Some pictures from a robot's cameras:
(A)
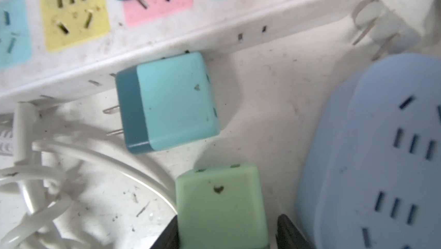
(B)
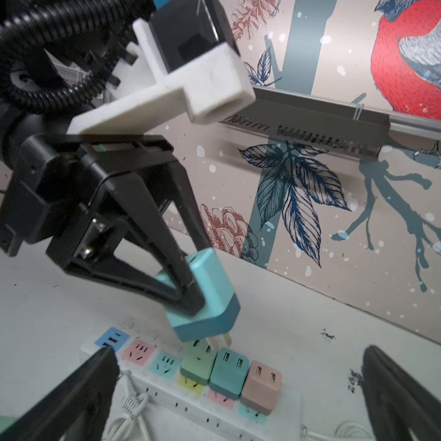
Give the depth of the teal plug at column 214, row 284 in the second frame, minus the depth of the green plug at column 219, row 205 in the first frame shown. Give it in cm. 7.2
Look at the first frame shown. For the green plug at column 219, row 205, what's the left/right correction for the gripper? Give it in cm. 0.4 to the left
